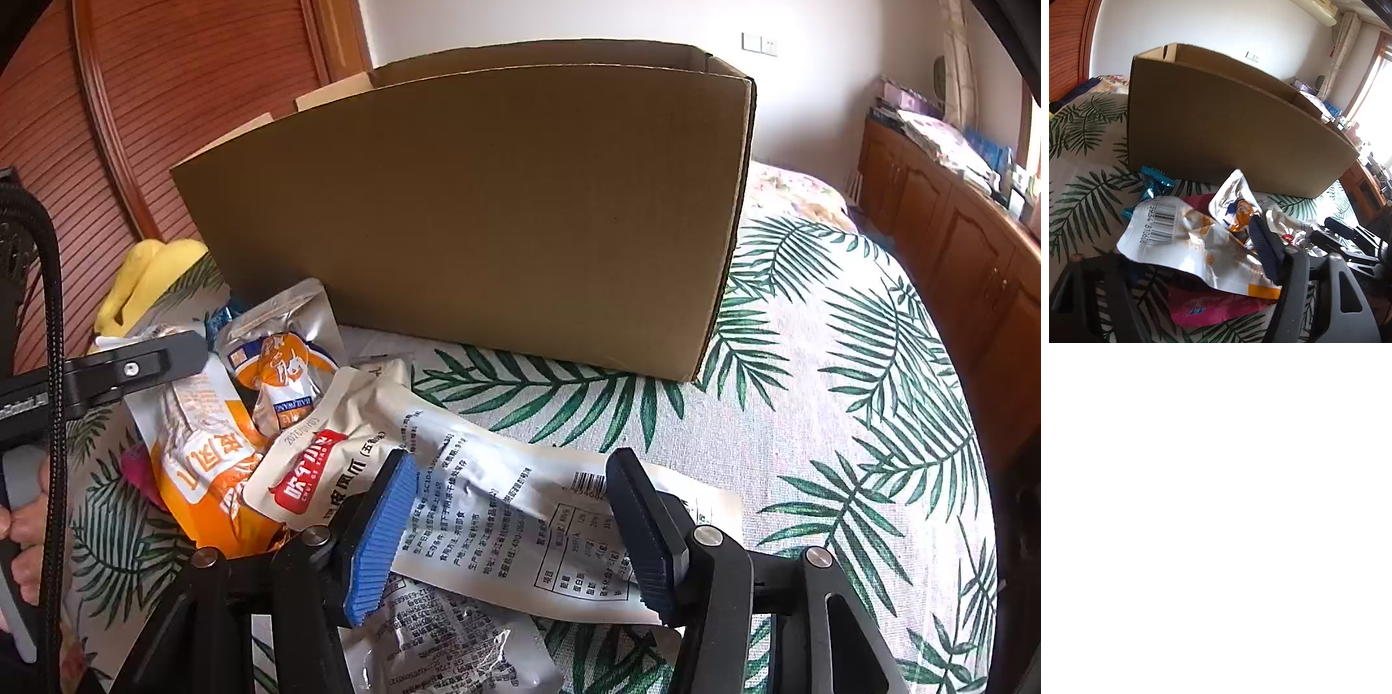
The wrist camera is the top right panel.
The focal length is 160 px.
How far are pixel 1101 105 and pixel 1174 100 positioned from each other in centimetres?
22.2

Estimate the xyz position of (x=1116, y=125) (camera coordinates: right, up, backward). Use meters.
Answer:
(-0.153, 0.071, -0.198)

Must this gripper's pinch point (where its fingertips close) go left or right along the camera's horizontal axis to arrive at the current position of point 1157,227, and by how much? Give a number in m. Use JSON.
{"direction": "left", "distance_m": 0.024}

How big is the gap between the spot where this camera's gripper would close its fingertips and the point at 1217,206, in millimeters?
12

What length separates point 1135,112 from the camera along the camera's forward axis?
10.9 centimetres

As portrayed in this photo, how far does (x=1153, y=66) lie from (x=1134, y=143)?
2.90 inches

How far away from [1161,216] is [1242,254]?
0.189 feet

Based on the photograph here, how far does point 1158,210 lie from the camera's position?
9.3 centimetres

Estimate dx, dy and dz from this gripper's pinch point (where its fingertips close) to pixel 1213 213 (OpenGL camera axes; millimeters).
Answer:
(6, 5, 4)

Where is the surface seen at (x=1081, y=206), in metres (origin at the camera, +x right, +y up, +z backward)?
(-0.129, -0.033, -0.108)

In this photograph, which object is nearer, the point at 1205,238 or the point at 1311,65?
the point at 1205,238

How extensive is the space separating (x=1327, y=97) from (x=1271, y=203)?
2.04 meters

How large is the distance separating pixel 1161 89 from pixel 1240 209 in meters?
0.12

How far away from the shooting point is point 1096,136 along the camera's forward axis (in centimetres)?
16.9

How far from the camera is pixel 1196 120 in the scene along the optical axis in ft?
0.40

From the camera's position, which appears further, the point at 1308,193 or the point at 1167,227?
the point at 1308,193

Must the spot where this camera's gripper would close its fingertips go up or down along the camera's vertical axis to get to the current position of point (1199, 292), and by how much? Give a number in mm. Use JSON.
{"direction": "down", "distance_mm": 44}

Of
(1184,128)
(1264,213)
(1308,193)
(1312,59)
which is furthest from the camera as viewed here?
(1312,59)

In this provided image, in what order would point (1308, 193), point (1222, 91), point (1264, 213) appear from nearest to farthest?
point (1222, 91) → point (1264, 213) → point (1308, 193)

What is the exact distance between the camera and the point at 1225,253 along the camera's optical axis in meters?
0.09

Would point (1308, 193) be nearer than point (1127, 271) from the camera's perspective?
No

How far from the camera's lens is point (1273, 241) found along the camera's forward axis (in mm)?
82

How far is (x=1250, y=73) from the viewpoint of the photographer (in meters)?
0.29

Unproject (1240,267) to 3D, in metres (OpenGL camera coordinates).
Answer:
(0.014, -0.063, -0.092)

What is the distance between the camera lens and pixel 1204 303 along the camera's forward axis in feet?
0.26

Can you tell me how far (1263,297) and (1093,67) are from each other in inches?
93.07

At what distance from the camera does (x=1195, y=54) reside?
0.25 m
